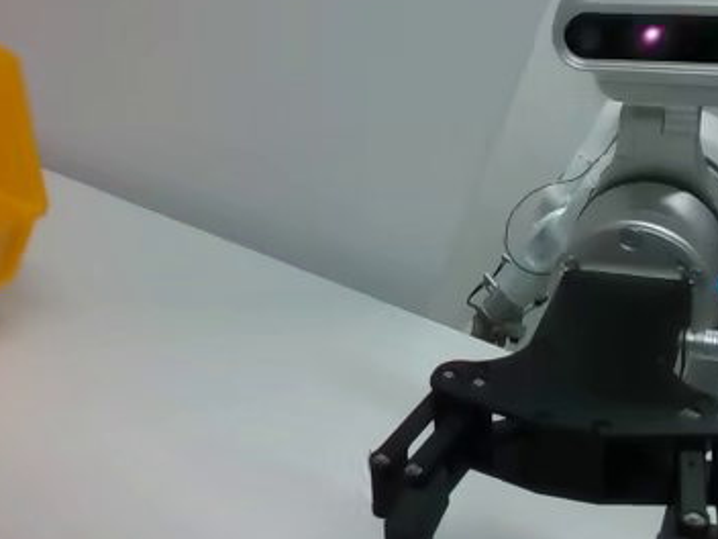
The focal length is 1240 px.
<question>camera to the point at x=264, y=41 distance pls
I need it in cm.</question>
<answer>83.2 cm from the camera.</answer>
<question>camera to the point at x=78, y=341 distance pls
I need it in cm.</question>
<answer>58.2 cm from the camera.</answer>
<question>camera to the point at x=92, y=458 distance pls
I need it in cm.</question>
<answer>48.4 cm from the camera.</answer>
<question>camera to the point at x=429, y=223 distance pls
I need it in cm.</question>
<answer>85.4 cm from the camera.</answer>
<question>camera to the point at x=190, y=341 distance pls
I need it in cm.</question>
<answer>63.4 cm from the camera.</answer>
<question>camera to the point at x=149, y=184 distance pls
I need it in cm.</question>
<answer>86.3 cm from the camera.</answer>
